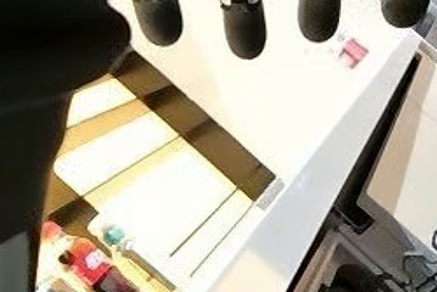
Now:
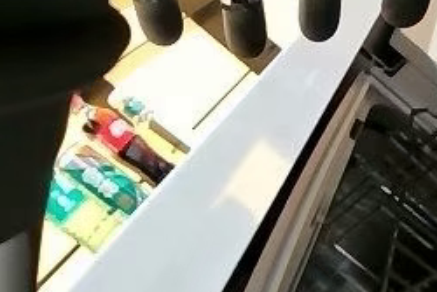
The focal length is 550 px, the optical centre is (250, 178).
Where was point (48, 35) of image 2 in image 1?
on the gripper
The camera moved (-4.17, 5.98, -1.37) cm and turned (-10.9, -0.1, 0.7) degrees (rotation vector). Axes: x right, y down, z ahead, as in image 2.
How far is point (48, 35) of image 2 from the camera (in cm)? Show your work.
Same point in image 1: it moves with the camera, so can't triangulate
Depth ≈ 5.9 cm
